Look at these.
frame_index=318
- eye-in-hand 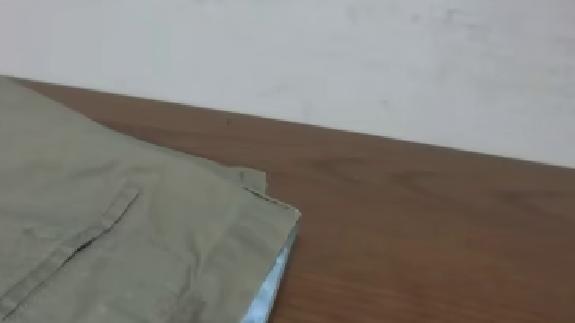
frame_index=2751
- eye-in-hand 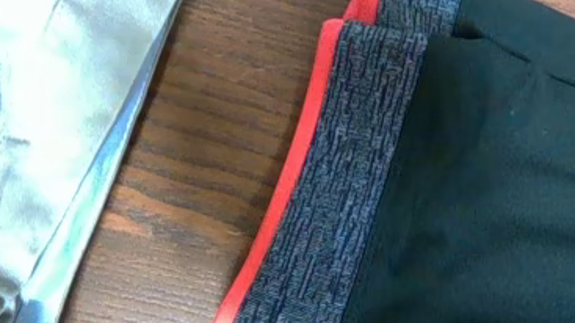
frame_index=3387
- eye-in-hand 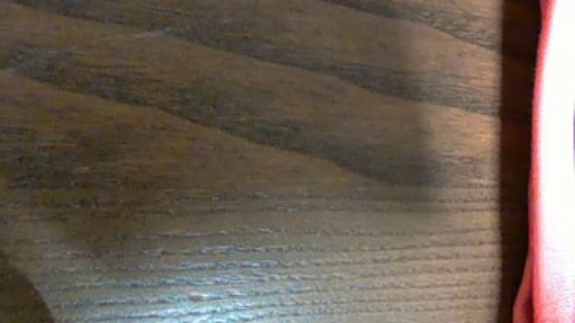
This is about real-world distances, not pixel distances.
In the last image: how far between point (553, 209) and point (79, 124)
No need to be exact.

about 0.11 m

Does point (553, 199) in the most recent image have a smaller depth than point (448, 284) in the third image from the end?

yes

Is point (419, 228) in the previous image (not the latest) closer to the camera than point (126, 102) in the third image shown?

no

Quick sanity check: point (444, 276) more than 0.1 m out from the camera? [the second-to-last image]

yes

